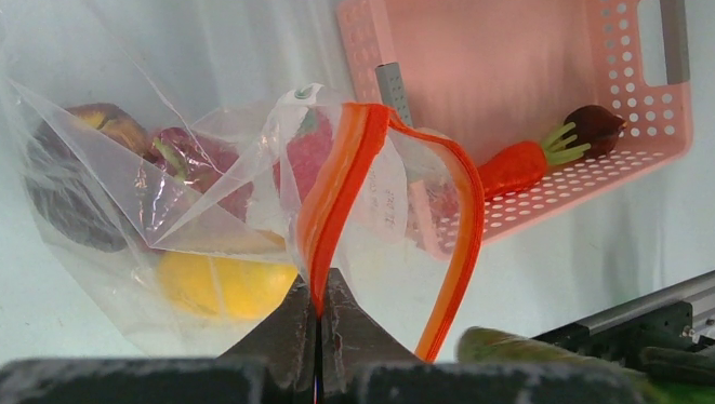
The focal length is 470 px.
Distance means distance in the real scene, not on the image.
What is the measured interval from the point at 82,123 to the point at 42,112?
25 millimetres

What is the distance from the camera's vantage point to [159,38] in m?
0.32

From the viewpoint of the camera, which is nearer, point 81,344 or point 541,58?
point 81,344

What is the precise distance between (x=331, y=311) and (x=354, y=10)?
28.8 centimetres

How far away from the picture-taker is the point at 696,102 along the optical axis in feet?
1.88

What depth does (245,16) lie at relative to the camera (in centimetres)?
34.0

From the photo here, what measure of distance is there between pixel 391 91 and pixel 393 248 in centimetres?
15.6

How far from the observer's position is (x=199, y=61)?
32.9 centimetres

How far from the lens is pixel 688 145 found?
43.6cm

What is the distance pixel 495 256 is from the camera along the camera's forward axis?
1.535ft

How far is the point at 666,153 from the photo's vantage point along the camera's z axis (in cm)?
44.1

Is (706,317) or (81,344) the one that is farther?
(706,317)

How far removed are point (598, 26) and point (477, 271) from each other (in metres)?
0.27

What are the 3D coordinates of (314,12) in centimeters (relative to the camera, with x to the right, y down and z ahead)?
(-3.4, -14.7, 36.2)

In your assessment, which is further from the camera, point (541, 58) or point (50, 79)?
point (541, 58)

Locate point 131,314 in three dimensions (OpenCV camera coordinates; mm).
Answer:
(-163, 81, 320)

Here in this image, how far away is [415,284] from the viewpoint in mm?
430

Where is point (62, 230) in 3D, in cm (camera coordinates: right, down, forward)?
(-19.4, 1.9, 29.1)

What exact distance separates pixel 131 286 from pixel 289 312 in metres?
0.26

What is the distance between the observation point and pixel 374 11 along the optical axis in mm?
297

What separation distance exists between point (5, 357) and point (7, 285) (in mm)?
49

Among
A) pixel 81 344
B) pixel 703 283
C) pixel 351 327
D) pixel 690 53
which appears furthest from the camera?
pixel 703 283

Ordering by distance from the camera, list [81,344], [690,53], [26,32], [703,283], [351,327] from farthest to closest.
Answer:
[703,283], [690,53], [81,344], [26,32], [351,327]
